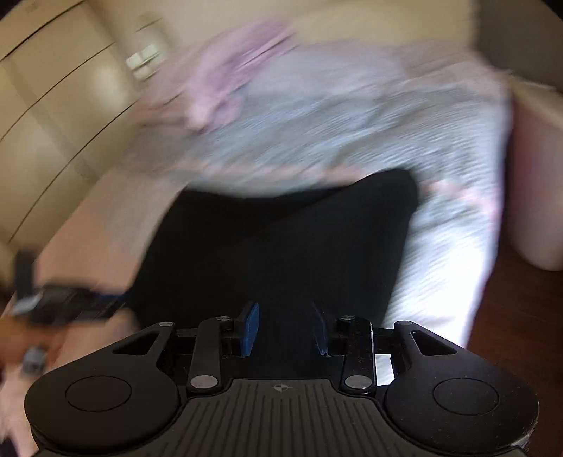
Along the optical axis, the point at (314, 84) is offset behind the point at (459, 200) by three hundred twenty-four millimetres.
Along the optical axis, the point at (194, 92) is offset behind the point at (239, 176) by one hundred twenty-eight millimetres.
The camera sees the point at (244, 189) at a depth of four hundred forty-six millimetres.
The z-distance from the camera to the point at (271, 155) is four hundred eighty-seven millimetres.
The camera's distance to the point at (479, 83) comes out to three hundred sixty-five millimetres.
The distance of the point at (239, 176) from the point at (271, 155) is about seventy-three millimetres.
